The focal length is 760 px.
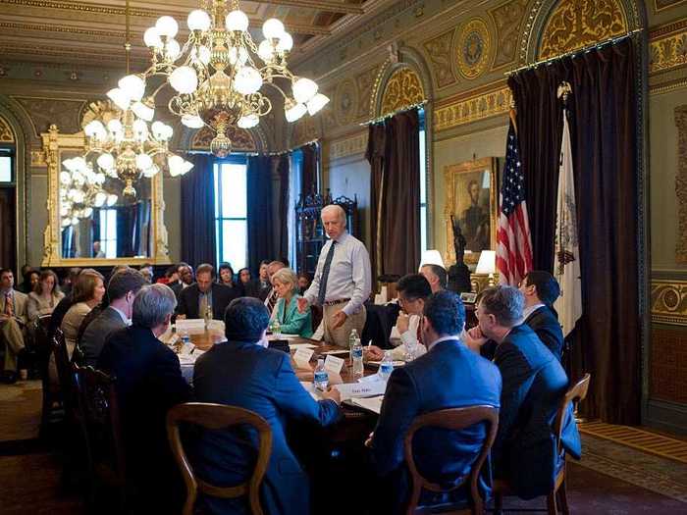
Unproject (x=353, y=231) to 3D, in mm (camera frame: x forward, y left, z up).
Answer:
(10383, -141, 363)

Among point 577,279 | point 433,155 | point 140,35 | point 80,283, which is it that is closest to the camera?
point 80,283

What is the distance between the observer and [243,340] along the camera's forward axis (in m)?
2.91

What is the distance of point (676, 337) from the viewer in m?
5.86

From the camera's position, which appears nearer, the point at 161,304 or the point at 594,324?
the point at 161,304

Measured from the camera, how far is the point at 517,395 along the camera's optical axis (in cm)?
321

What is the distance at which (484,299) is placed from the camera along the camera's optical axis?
351 cm

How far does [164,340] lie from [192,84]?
1872 mm

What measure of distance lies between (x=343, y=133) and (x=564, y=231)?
498cm

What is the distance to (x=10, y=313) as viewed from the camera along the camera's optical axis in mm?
9062

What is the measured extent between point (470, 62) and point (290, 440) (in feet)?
19.3

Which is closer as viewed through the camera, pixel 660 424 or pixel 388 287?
pixel 660 424

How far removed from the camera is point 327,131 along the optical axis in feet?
37.2

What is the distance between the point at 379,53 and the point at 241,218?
467cm

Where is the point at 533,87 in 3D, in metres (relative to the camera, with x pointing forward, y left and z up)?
(7.02, -1.76, 1.57)

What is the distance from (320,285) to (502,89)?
297 centimetres

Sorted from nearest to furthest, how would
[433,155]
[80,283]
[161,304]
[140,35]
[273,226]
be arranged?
[161,304] < [80,283] < [433,155] < [140,35] < [273,226]

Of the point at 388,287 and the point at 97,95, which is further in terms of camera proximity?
the point at 97,95

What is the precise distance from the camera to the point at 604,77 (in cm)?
625

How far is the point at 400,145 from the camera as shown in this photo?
921 centimetres

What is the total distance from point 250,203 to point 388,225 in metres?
4.31

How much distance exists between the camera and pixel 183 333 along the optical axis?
19.5ft

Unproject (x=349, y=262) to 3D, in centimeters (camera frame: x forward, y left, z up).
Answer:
(601, -5, -4)
